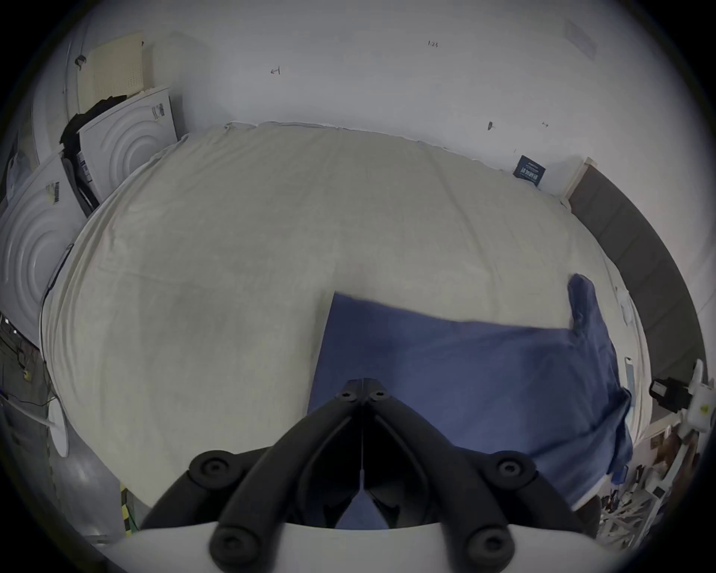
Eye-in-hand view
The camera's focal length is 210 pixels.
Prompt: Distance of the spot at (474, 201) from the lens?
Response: 410 mm.

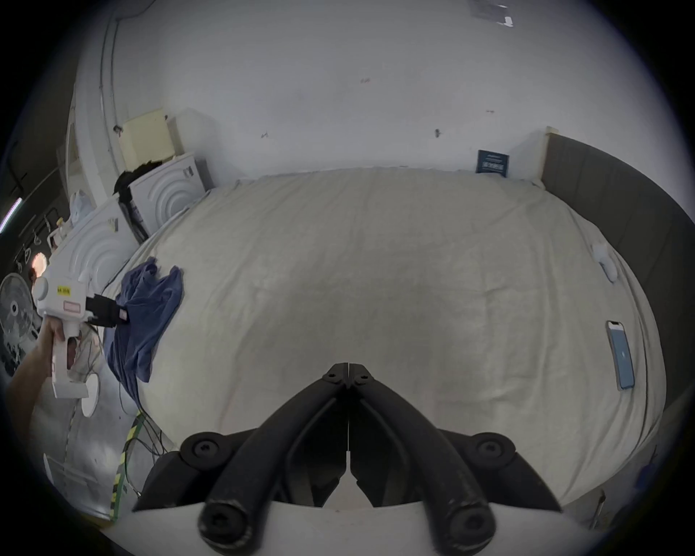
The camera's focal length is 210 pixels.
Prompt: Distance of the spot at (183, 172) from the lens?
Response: 1002 mm.

